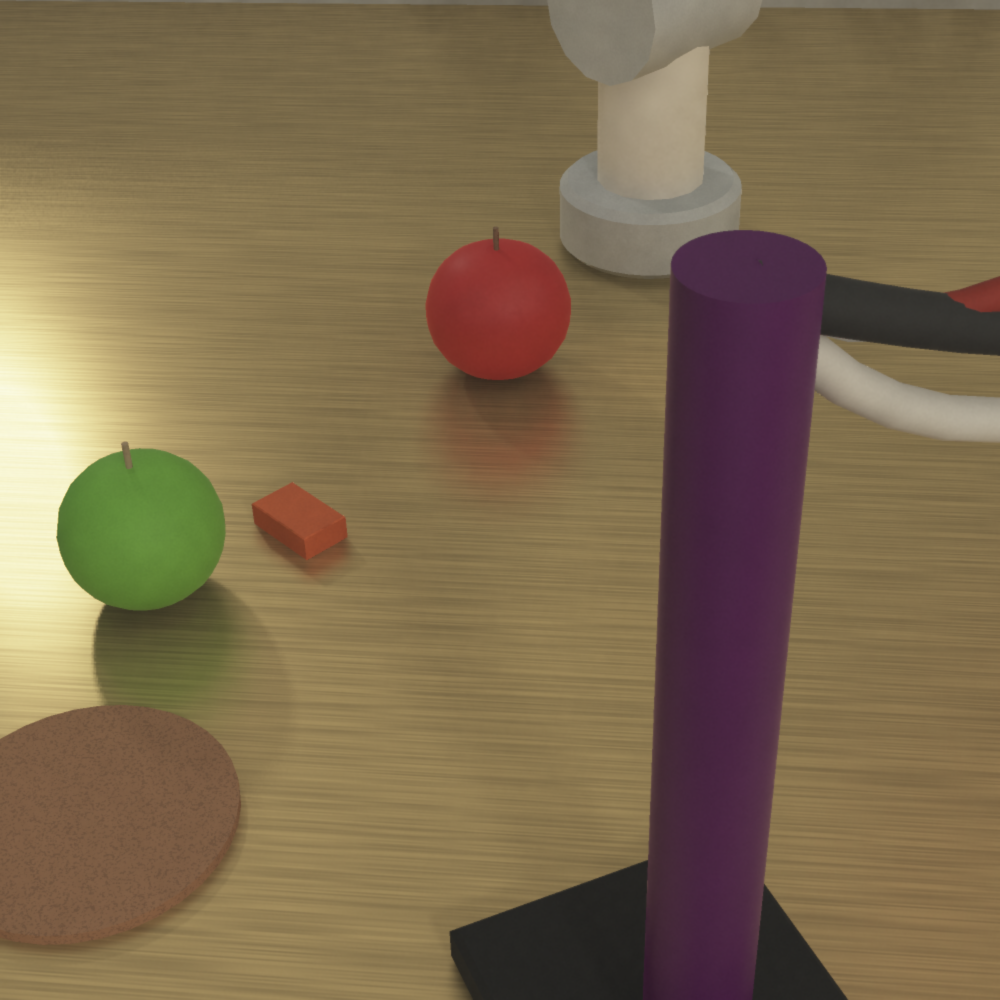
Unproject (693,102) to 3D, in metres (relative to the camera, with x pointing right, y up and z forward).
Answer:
(0.091, 0.187, 0.762)

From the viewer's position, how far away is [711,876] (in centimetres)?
36.8

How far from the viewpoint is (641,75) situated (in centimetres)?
73.5

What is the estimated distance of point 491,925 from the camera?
1.510 ft

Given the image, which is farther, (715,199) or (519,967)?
(715,199)

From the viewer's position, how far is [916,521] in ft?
2.069

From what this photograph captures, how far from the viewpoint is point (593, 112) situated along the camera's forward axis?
959mm

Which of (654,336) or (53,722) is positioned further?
(654,336)

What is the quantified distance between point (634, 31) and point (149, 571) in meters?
0.332

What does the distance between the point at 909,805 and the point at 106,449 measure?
36.4 centimetres

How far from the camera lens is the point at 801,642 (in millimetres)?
576

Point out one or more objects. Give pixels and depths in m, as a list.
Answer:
- block (299, 520): 0.625 m

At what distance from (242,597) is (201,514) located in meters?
0.042

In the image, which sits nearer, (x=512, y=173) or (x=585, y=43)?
(x=585, y=43)

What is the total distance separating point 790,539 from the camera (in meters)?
0.317

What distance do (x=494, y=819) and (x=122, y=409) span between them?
0.965ft

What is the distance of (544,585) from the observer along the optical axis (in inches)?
23.85

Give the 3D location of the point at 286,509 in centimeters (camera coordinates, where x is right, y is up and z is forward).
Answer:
(-8.3, -0.4, 63.1)
